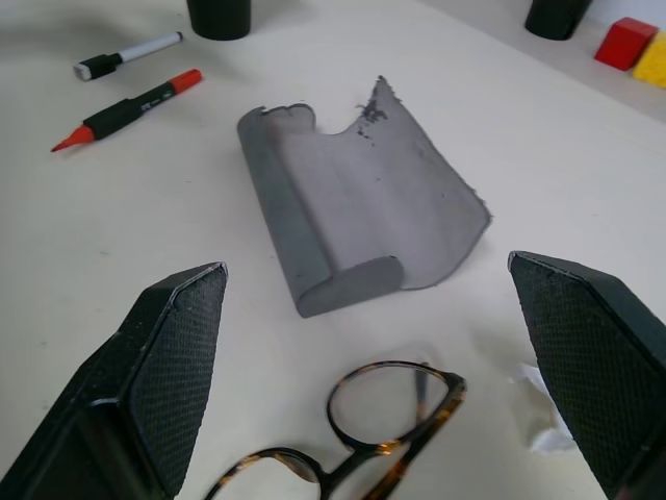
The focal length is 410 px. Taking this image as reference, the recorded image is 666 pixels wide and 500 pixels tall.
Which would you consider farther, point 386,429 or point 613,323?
point 386,429

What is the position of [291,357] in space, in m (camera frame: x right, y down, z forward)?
(-0.017, 0.051, 0.195)

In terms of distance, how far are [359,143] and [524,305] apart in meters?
0.236

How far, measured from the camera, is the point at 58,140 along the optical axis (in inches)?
11.22

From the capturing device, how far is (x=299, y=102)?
13.53 inches

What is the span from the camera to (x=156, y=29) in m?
0.408

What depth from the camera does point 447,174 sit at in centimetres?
24.8

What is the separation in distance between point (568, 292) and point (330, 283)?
0.421 feet

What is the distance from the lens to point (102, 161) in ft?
0.900

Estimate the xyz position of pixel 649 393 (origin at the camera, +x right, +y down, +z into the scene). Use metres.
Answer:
(0.047, 0.021, 0.059)

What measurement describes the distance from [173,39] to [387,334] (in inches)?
13.87

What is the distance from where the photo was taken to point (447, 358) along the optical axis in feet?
0.660

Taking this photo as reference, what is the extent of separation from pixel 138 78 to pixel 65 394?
13.98 inches

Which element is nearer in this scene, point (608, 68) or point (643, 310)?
point (643, 310)

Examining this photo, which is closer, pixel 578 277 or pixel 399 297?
pixel 578 277

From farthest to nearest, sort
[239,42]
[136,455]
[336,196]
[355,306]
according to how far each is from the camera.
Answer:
1. [239,42]
2. [336,196]
3. [355,306]
4. [136,455]

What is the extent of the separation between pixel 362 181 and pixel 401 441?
0.168 m

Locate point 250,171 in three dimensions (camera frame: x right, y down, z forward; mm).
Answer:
(-51, -50, 266)

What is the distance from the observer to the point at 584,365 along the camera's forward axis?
2.87 inches

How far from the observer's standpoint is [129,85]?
0.337 meters

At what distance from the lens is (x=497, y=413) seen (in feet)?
0.605

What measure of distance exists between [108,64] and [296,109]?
0.178m

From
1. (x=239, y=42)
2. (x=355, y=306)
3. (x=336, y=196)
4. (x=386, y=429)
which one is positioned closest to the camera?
(x=386, y=429)
